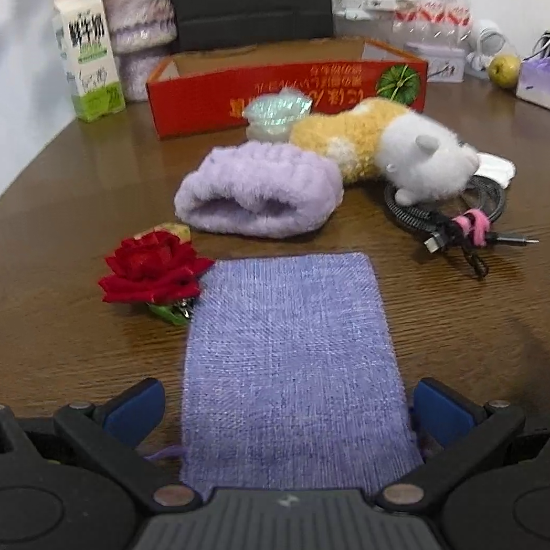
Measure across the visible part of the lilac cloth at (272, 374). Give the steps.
True size ~ 9.6 cm
Opposite edges: (184, 377), (398, 371)
Apparent size = sqrt((398 - 184)**2 + (377 - 371)**2) = 214 px
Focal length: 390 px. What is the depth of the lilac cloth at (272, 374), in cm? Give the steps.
Depth = focal length * true size / apparent size = 390 * 9.6 / 214 = 17.5 cm
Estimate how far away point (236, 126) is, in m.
0.42
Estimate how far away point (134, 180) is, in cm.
33.9
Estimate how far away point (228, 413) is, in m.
0.15
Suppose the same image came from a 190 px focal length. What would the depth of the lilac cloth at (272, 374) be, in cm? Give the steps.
Depth = focal length * true size / apparent size = 190 * 9.6 / 214 = 8.5 cm
